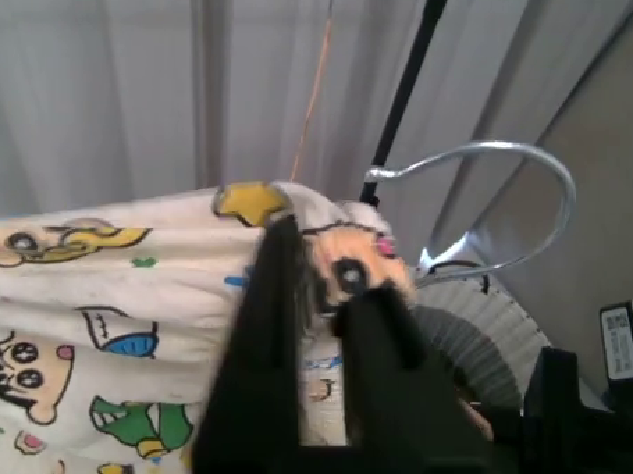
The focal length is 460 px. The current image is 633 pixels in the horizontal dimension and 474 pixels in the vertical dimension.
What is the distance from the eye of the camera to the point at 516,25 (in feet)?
3.984

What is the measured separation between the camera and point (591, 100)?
1.512 metres

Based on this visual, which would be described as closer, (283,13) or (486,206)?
(283,13)

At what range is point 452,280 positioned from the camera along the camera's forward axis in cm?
112.5

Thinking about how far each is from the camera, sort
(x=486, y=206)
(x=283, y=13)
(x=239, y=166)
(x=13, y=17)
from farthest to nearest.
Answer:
(x=486, y=206) > (x=239, y=166) > (x=283, y=13) > (x=13, y=17)

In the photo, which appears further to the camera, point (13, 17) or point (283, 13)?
point (283, 13)

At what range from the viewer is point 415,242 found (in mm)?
1719

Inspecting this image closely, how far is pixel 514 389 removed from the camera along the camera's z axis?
3.744 feet

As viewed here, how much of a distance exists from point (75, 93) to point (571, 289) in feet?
5.267

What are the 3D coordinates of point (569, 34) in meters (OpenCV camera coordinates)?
(0.679, -0.549, 1.306)

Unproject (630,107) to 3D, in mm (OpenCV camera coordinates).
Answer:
(907, -376, 1419)

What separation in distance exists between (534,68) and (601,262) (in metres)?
0.646

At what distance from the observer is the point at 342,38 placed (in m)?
1.052

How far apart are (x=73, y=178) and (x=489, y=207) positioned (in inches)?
59.64

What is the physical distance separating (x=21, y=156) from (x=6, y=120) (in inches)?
3.71

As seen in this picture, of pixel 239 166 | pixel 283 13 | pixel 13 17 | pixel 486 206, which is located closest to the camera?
pixel 13 17

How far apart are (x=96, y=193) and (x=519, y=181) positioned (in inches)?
57.25

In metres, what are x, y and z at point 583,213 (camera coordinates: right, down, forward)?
(0.848, -0.074, 1.544)

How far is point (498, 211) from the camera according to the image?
6.060 feet

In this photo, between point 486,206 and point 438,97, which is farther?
point 486,206

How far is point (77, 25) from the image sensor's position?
0.842 m

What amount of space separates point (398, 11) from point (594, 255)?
3.360 feet

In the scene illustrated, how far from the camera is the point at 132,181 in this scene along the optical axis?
113.3 centimetres
